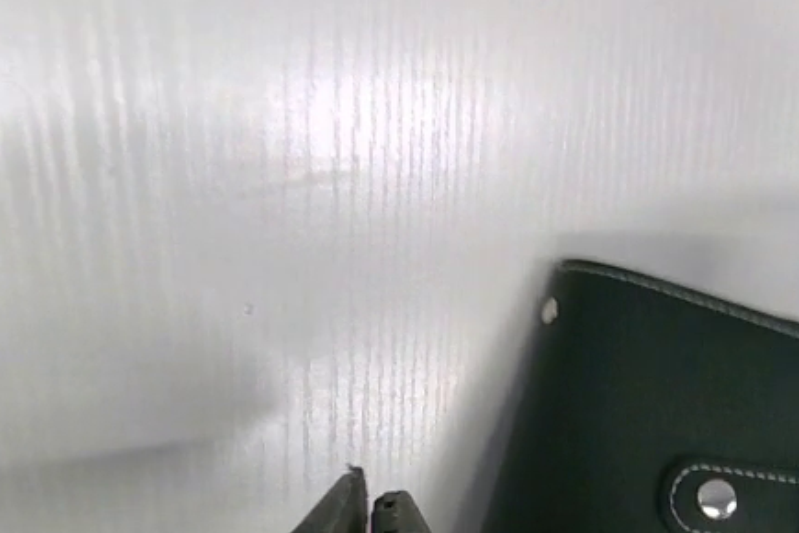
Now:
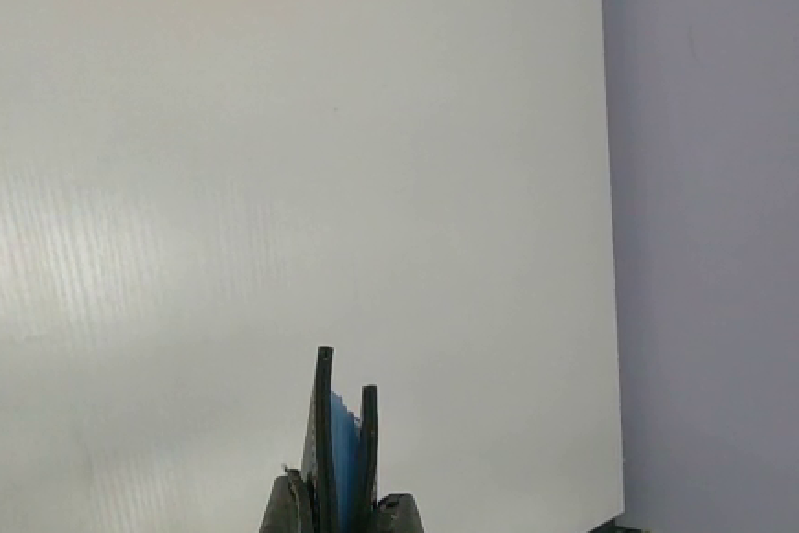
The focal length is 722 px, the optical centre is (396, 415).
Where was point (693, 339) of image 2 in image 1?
out of view
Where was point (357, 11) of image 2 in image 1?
out of view
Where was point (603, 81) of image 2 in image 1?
out of view
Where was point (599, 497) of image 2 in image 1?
out of view
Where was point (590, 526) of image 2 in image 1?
out of view
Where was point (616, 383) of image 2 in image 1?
out of view
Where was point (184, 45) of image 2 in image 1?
out of view
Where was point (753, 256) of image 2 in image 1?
out of view
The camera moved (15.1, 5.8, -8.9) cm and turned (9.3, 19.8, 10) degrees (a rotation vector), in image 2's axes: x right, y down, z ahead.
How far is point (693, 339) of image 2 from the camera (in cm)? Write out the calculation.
Match in image 1: out of view, so can't triangulate
Depth by eye ≈ 70.3 cm
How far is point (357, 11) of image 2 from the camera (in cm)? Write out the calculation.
Match in image 1: out of view, so can't triangulate
Depth by eye ≈ 45.3 cm
